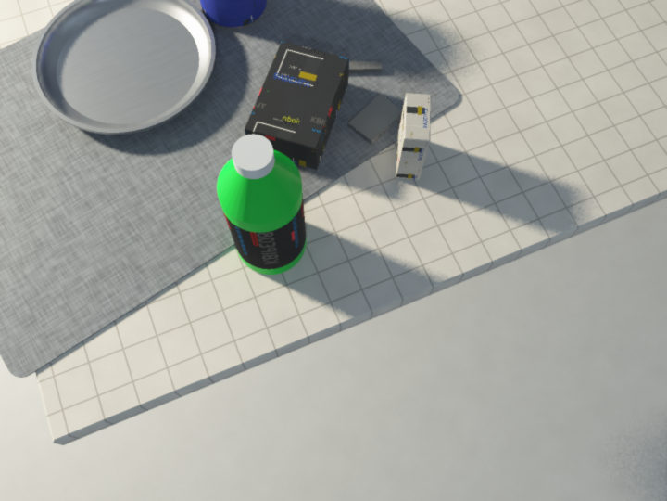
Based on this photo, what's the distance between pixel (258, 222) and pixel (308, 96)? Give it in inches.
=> around 7.4 in
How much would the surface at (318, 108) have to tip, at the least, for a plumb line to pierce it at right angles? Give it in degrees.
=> around 0°
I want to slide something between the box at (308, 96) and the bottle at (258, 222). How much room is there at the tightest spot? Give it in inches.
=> around 2.1 in
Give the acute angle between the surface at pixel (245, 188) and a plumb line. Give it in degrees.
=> around 32°
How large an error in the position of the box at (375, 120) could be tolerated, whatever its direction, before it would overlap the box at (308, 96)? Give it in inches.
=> around 0.6 in
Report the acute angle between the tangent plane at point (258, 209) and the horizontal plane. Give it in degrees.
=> around 58°
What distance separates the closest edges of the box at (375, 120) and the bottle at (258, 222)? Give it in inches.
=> around 4.4 in
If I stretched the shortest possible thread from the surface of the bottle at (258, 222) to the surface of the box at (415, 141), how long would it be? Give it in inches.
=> around 4.2 in
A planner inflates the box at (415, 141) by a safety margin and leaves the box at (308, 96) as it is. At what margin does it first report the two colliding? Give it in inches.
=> around 2.7 in
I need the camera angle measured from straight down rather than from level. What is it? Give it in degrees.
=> around 22°
